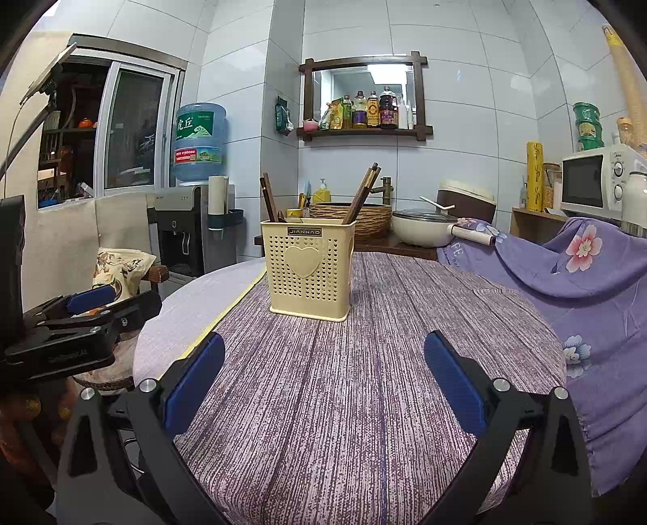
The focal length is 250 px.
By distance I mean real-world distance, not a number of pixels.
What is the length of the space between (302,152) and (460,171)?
3.062ft

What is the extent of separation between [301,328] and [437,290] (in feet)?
1.03

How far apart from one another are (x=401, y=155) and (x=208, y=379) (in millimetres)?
1394

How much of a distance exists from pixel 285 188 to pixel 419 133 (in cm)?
80.1

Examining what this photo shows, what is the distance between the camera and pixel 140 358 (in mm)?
253

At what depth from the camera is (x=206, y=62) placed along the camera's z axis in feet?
3.43

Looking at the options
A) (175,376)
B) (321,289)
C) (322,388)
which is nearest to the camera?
(175,376)

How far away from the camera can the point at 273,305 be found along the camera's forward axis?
42.1 centimetres

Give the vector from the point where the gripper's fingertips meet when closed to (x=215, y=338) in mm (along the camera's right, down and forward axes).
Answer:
(-48, -3, -32)

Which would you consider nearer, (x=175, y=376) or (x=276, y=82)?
(x=175, y=376)

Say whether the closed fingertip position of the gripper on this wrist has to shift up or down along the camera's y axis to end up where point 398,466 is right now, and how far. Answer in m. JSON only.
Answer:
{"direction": "down", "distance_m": 0.129}

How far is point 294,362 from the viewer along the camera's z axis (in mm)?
289

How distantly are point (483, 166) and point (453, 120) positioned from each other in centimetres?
29.9

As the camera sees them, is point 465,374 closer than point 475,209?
Yes

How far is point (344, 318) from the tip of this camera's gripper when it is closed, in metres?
0.27

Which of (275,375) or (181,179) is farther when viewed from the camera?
(181,179)

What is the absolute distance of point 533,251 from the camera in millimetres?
646

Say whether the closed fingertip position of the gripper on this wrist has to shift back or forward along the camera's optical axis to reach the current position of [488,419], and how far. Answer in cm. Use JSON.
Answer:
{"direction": "back", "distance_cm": 7.7}

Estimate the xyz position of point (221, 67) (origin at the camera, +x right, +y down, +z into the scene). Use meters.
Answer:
(-0.589, -1.119, 1.023)

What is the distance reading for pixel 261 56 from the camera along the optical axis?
3.067ft

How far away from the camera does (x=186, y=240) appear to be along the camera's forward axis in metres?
1.01

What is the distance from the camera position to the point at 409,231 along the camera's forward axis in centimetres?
91.3

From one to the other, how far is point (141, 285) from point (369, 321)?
71.2 centimetres

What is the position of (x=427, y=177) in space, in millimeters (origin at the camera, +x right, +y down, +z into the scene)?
(565, -451, 1221)

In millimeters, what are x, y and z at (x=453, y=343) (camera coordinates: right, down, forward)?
(188, 120, 311)

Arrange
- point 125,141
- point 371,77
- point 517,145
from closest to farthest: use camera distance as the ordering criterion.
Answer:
point 125,141, point 517,145, point 371,77

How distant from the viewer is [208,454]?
147 millimetres
